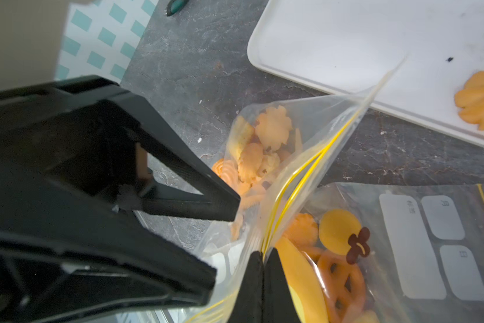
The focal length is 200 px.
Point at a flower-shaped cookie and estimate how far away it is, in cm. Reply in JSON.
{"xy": [272, 129], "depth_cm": 22.0}
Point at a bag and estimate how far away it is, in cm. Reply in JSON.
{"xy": [288, 137], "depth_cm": 20.9}
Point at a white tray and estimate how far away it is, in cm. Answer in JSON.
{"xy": [331, 36], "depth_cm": 21.6}
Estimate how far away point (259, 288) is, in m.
0.072
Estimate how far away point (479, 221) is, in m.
0.135
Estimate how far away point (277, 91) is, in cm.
24.0
